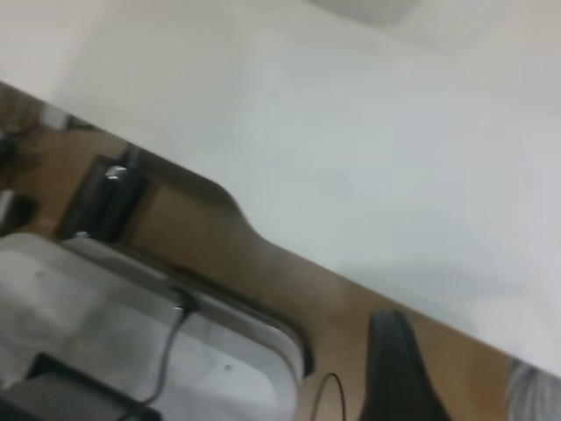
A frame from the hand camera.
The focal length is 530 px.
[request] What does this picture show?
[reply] A blurry, tilted view looks down past a white tabletop to a brown floor, with a grey-white rounded object, some dark items and thin cables below.
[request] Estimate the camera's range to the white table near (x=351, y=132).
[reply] 0.430m
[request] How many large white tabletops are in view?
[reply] There is one large white tabletop.
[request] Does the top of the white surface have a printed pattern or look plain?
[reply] It looks plain, with no printed pattern.
